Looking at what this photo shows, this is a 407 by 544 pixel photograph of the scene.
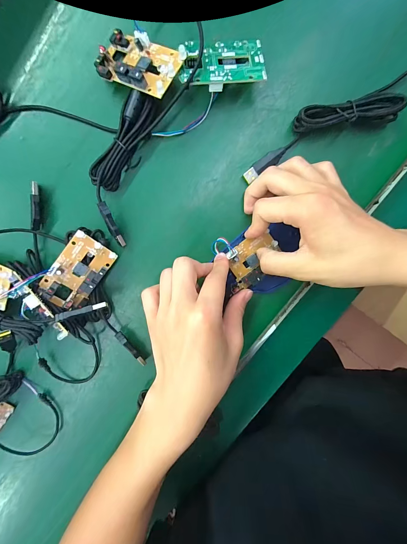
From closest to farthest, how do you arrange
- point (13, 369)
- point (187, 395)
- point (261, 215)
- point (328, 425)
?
1. point (187, 395)
2. point (261, 215)
3. point (328, 425)
4. point (13, 369)

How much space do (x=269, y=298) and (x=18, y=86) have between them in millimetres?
332

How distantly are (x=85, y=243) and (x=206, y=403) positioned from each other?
18.7cm

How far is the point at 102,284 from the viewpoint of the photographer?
0.859ft

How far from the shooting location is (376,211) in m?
0.261

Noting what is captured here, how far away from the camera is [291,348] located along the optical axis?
0.284 metres

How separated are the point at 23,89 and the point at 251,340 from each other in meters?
0.349

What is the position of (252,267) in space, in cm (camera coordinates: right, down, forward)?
(5.3, -0.5, 26.0)

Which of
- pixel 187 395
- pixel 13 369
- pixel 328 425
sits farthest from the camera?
pixel 13 369

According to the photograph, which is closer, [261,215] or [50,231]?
[261,215]

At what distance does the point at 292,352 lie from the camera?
284 millimetres

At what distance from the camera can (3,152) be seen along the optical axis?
0.242 metres

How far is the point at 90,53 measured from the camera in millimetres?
230

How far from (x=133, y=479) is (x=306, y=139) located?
0.360 m

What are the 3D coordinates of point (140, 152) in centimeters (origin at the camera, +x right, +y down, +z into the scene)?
(-6.4, -12.2, 24.4)

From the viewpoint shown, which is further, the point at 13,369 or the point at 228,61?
the point at 13,369

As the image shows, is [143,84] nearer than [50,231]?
Yes

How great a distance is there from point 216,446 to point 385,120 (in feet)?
1.342

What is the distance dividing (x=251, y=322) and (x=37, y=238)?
252mm

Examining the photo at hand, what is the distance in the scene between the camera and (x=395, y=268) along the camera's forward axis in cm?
18.1

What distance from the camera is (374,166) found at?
0.254 m

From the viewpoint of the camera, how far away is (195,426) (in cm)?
20.2

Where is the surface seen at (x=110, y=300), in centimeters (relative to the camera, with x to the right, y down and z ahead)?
(-10.5, 3.2, 27.0)
